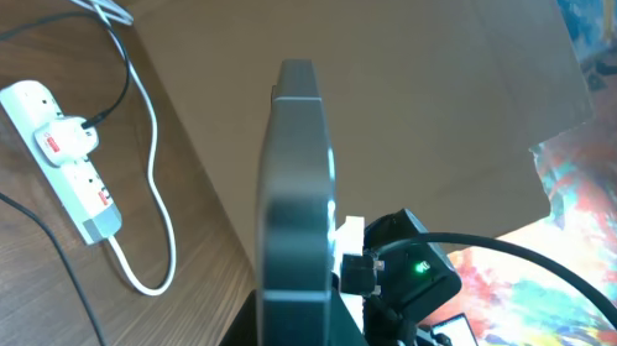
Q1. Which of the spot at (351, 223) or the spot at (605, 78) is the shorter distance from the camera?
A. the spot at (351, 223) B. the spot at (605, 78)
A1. A

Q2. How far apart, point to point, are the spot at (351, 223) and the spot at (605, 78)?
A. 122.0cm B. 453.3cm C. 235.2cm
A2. C

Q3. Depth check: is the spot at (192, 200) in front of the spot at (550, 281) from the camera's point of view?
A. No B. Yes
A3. B

